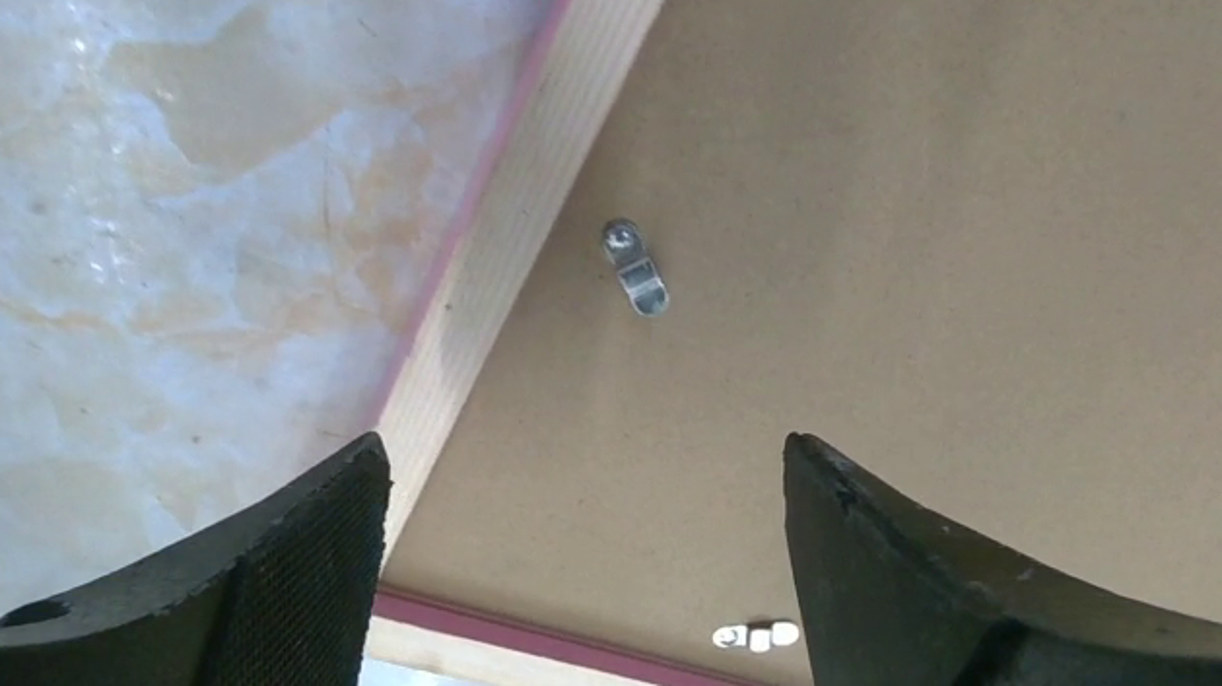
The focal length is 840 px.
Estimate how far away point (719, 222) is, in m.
0.186
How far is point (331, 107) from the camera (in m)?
0.165
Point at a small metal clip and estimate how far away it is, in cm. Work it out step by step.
Position in the image: (622, 236)
Edge pixels: (612, 222), (657, 313)
Size in pixels = √((657 - 612)² + (313 - 222)²) = 102 px
True size ≈ 2.4 cm
Depth = focal length × true size / size in pixels = 840 × 2.4 / 102 = 19.8 cm
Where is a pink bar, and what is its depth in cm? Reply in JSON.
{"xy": [438, 618], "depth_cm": 22.7}
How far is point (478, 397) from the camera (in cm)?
20.2
